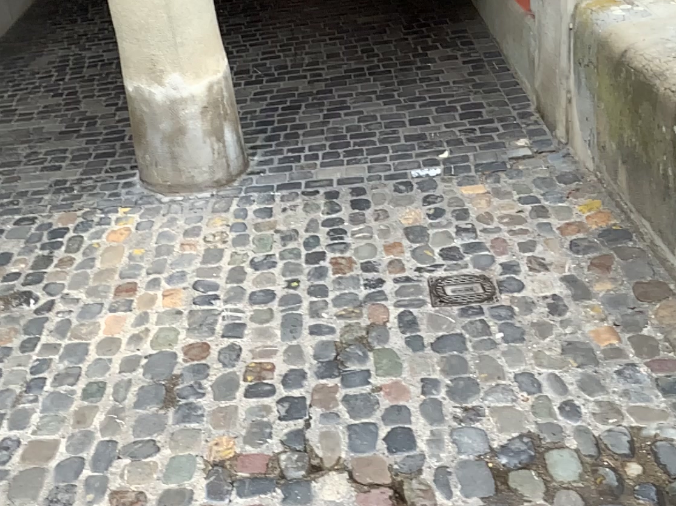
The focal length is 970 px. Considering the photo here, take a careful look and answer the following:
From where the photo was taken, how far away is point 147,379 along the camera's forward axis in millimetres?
2745

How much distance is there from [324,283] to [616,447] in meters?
1.12

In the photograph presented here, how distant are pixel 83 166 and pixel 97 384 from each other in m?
1.72

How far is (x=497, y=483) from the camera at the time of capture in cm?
224

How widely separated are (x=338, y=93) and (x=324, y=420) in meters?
2.43

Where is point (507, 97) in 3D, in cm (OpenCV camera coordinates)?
(73, -67, 440)

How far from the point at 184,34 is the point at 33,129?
145 cm

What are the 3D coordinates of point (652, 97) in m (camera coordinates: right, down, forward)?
(0.89, -0.44, 2.92)

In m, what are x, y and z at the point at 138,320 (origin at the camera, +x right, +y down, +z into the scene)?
(-0.63, 0.21, 3.04)

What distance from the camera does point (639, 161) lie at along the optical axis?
10.1 ft

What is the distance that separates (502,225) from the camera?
3.36m

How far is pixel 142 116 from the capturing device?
378 cm

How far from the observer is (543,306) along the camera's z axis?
9.50 feet

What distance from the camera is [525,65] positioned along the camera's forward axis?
443 centimetres

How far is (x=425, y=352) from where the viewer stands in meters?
2.74

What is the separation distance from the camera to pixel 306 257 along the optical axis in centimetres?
330
